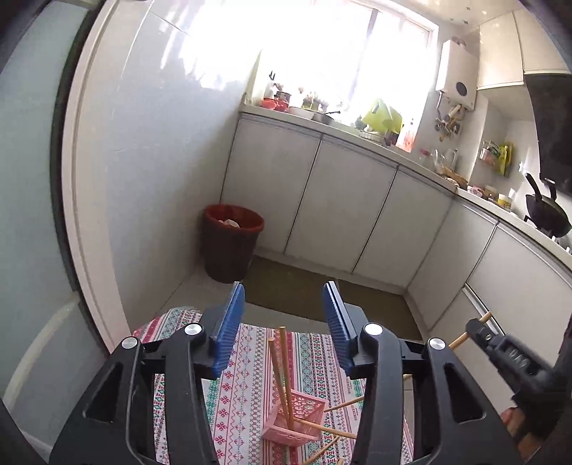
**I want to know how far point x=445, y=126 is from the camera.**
about 120 centimeters

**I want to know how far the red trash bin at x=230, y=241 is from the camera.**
about 88 centimeters

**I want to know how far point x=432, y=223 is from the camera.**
about 103 centimeters

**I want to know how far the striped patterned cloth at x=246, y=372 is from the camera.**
about 37 centimeters

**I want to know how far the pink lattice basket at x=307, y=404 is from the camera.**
about 27 centimeters

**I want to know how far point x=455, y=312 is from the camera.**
about 73 centimeters

